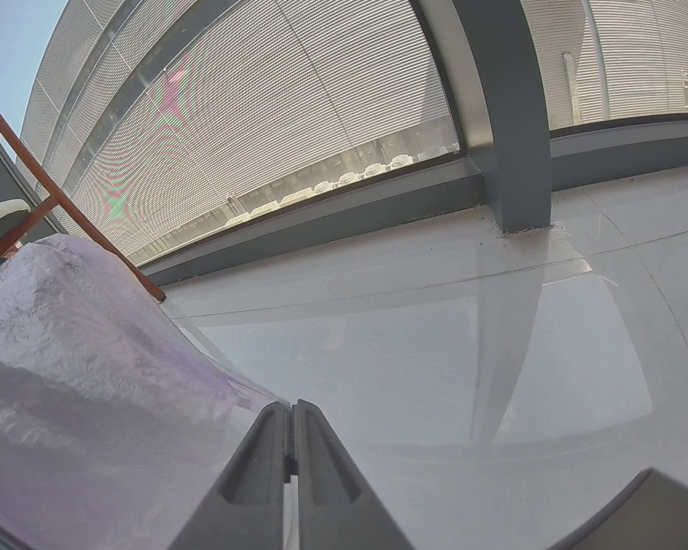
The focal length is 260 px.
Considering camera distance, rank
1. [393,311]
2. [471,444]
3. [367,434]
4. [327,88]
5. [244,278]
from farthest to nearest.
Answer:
[244,278], [327,88], [393,311], [367,434], [471,444]

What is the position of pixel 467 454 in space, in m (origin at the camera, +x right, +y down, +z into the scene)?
(0.099, 0.133, 0.169)

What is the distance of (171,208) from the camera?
0.56 meters

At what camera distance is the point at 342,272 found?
0.38m

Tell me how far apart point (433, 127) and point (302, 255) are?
30.5 cm

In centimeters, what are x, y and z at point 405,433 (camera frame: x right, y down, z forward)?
(5.6, 13.0, 19.8)

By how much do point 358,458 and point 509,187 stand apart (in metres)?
0.31

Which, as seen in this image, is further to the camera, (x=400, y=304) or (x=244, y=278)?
(x=244, y=278)

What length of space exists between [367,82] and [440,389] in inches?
16.05

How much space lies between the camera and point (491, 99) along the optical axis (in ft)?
0.67

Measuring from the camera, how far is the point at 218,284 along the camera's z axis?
512 millimetres

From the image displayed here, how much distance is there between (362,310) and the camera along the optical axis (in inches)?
12.35

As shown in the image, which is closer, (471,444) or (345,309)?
(471,444)

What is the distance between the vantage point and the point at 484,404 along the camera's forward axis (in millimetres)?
192

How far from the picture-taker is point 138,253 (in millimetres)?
714

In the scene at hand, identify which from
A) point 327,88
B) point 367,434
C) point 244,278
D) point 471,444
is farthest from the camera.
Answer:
point 244,278

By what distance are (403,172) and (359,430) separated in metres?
0.39

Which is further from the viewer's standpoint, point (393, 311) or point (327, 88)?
point (327, 88)

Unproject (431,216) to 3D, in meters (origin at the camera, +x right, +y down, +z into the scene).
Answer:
(0.135, -0.087, 0.388)

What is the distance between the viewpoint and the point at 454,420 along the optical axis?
192mm

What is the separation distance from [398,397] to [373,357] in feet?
0.17

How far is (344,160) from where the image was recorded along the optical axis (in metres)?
0.43

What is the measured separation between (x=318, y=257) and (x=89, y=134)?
2.278ft
